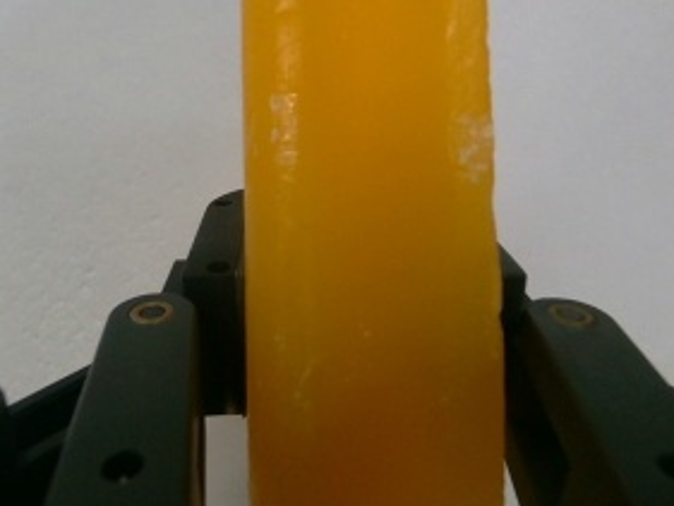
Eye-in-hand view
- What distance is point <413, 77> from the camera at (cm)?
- ~7.2 cm
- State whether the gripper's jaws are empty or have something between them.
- The jaws have something between them.
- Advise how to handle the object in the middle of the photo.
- Hold it by its two long sides with a steady, moderate grip, as its glossy surface could be slippery and is already scuffed.
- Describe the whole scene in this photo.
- A glossy, yellow-orange object with straight sides runs from the top to the bottom of the picture, between the dark jaws of a gripper. Its surface has a few pale scuffs and shiny highlights. The background is a plain, pale, lightly textured surface.
